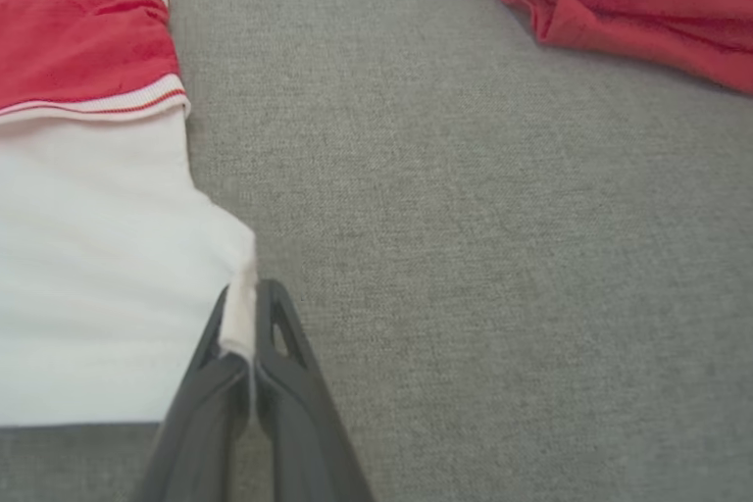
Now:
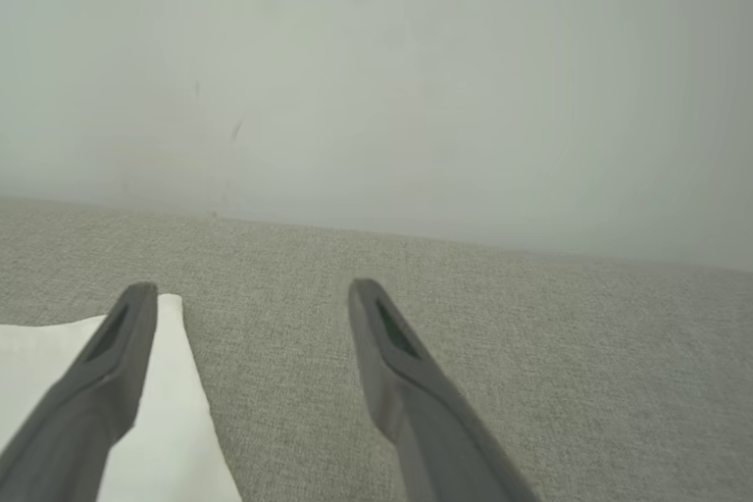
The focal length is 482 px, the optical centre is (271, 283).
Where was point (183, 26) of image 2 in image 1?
out of view
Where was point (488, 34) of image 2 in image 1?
out of view
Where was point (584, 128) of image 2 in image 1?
out of view
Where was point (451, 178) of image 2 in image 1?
out of view
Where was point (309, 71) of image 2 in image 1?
out of view
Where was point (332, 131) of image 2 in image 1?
out of view
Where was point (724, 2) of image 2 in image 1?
out of view
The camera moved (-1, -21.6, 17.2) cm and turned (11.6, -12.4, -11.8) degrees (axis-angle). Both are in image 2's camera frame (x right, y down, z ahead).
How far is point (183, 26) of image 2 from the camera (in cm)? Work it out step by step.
In image 1: out of view, so can't triangulate
Depth: about 39.2 cm
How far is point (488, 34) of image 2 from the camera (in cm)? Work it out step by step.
In image 1: out of view, so can't triangulate
Depth: about 34.6 cm
